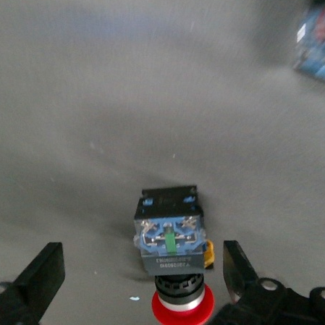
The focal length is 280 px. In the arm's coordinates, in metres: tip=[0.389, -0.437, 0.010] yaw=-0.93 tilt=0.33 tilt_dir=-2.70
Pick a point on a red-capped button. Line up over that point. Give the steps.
Red-capped button: pixel (171, 250)
Where the gripper would land: (147, 243)
Gap right in the image ~ 0.017 m
Gap up in the image ~ 0.024 m (measured in the arm's xy plane; from this camera angle, the point appears below the landing spot)
Image right, in the arm's axes = (cos(yaw), sin(yaw)) = (cos(-0.93), sin(-0.93)) = (0.598, -0.802)
Image up, in the arm's axes = (-sin(yaw), cos(yaw)) = (0.802, 0.598)
Move = gap right * image right + gap up * image up = 0.017 * (0.598, -0.802) + 0.024 * (0.802, 0.598) = (0.029, 0.001) m
Target = tip + move = (0.389, -0.437) + (0.029, 0.001) = (0.418, -0.436) m
Length of the move = sqrt(0.029**2 + 0.001**2) = 0.029 m
Lined up before moving (within 0.02 m)? 0.029 >= 0.02, so no
